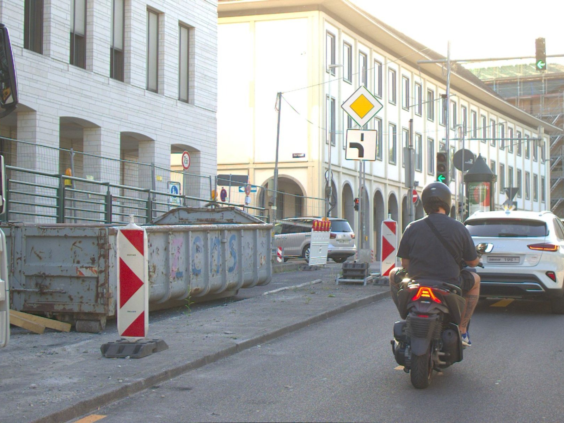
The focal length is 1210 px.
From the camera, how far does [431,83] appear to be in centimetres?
6994

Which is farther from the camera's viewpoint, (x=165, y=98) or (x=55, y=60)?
(x=165, y=98)

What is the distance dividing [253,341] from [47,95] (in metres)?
19.0

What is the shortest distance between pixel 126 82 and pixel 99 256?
2056 centimetres

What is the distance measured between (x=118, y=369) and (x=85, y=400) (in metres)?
1.75

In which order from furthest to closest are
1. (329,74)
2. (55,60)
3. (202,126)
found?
(329,74) → (202,126) → (55,60)

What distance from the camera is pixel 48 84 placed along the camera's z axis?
30380 millimetres

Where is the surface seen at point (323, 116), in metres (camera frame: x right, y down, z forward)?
(1.84, -4.16, 53.27)

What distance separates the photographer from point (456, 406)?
9.24 m

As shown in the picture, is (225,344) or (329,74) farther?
(329,74)

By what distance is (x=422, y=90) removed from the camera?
224 feet

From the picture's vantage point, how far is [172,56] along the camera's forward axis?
38021 millimetres

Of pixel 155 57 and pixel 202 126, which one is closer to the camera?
pixel 155 57

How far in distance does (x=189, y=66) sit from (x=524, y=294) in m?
23.9

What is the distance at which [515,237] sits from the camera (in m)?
16.8

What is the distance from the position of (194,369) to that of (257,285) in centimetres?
921

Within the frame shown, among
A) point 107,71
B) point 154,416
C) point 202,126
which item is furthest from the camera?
point 202,126

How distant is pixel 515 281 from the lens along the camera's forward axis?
54.5 feet

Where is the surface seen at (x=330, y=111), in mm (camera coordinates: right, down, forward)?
(2117, -4353, 53169)

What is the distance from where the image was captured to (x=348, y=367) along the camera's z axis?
11.3 metres

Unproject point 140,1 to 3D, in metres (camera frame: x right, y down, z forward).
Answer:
(-4.19, -6.20, 35.82)

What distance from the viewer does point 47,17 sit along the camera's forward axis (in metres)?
31.2

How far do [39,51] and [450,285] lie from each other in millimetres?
21810
